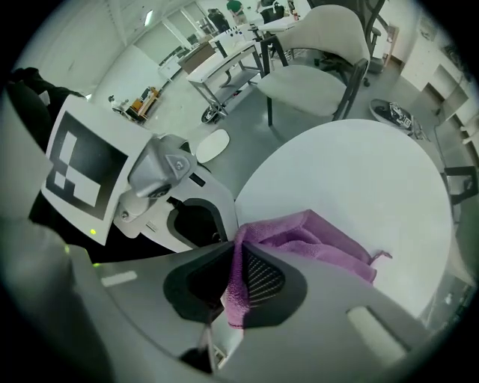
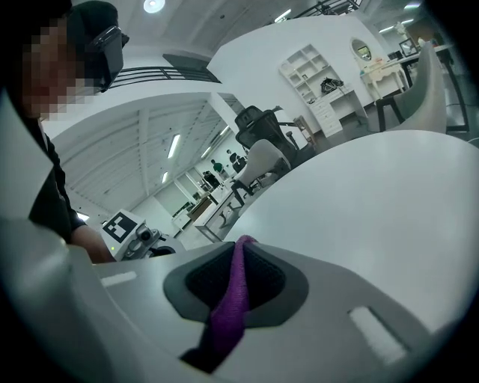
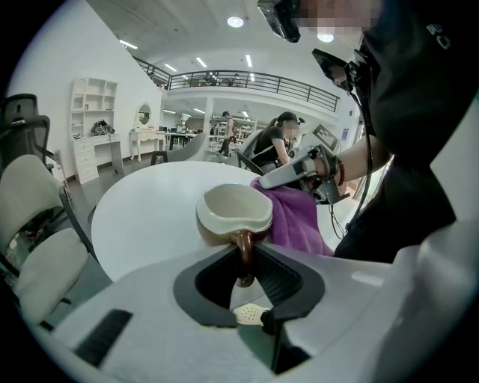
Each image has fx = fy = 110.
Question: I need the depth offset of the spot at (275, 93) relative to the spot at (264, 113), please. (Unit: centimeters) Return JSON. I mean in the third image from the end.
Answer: {"answer_cm": -47.0}

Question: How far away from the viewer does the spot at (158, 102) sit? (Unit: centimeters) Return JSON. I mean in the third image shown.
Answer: {"answer_cm": 236.1}

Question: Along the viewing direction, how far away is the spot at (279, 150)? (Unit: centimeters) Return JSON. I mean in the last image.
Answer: {"answer_cm": 84.4}

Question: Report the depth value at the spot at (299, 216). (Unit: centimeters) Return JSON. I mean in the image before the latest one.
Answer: {"answer_cm": 17.1}

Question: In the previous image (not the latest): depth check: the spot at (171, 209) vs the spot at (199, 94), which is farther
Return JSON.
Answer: {"answer": "spot at (171, 209)"}

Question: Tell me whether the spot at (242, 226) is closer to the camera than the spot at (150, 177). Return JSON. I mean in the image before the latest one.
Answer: {"answer": true}

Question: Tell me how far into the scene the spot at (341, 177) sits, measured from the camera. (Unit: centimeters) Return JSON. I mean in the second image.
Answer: {"answer_cm": 15.4}

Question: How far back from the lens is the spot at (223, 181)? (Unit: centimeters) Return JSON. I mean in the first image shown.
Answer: {"answer_cm": 91.3}

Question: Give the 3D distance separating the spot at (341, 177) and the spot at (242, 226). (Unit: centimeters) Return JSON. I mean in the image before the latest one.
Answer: {"answer_cm": 23.0}

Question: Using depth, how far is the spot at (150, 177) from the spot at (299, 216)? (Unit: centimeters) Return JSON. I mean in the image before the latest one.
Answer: {"answer_cm": 506.5}

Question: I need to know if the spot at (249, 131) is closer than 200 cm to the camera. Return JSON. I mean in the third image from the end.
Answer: {"answer": true}

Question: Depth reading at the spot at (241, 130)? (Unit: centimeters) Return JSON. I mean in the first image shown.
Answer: {"answer_cm": 93.9}

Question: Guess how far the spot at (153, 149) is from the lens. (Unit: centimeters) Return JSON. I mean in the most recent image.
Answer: {"answer_cm": 275.0}

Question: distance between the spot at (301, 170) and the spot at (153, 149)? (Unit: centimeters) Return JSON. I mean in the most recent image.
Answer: {"answer_cm": 397.3}

